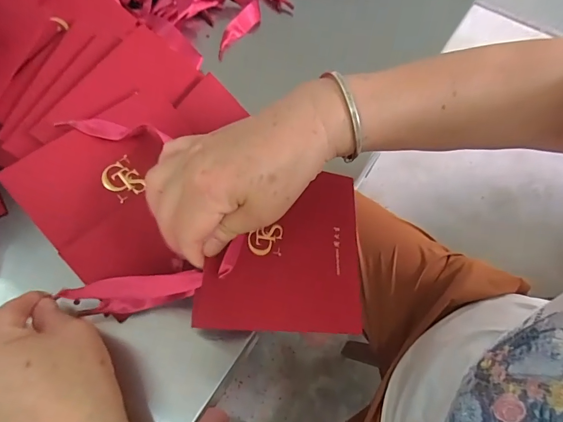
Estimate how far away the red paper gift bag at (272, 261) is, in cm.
29.1
